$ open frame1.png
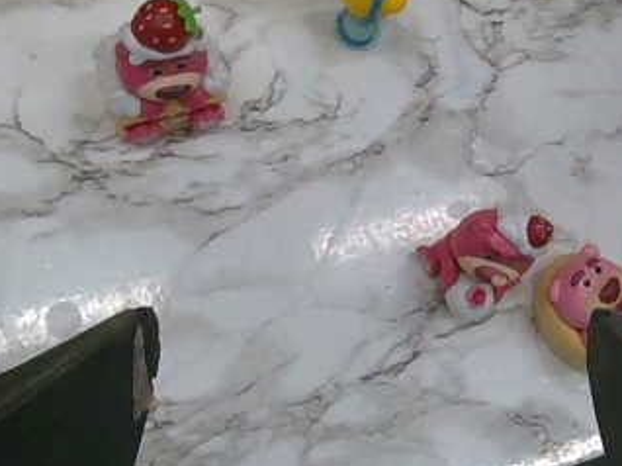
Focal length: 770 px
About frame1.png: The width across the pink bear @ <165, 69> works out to 4.9 centimeters.
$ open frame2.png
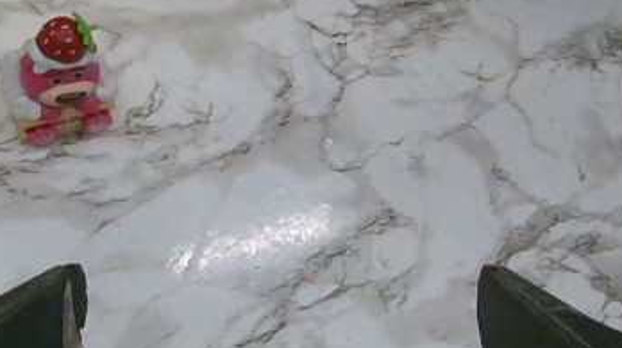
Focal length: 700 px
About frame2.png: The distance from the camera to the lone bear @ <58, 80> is 32.2 centimeters.
